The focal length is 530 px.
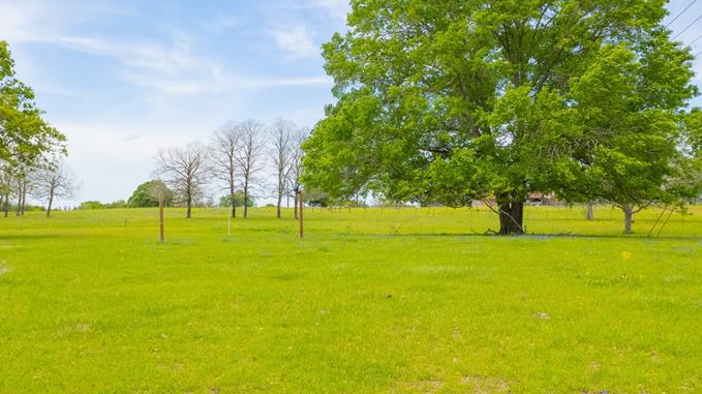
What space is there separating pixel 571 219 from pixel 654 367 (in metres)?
61.6

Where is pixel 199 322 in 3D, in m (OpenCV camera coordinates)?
(-2.82, 2.32, 9.54)

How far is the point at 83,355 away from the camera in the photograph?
7590 millimetres

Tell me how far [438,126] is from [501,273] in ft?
51.7

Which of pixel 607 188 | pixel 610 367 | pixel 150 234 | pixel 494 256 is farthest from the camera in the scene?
pixel 150 234

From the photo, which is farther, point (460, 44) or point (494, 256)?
point (460, 44)

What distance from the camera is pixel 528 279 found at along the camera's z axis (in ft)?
44.3

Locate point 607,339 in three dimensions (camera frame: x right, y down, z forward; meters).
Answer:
(3.93, 2.21, 8.54)

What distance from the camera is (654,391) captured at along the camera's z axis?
6.60 meters

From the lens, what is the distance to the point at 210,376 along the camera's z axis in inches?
269

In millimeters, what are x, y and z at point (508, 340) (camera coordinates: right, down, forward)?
(2424, 2244, 8482)

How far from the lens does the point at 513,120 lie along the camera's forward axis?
2595 centimetres

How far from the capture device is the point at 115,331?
29.2 feet

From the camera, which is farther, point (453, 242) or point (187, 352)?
point (453, 242)

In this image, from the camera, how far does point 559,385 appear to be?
671 centimetres

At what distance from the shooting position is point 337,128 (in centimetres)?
2858

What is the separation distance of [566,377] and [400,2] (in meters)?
26.5

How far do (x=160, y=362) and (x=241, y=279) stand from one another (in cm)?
681

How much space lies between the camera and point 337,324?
9.48 m

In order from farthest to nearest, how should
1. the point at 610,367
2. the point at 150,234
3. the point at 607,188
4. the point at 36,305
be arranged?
the point at 150,234
the point at 607,188
the point at 36,305
the point at 610,367

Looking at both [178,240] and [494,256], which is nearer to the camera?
[494,256]

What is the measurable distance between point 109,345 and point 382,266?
9.39 meters

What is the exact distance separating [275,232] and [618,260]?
29.5 metres
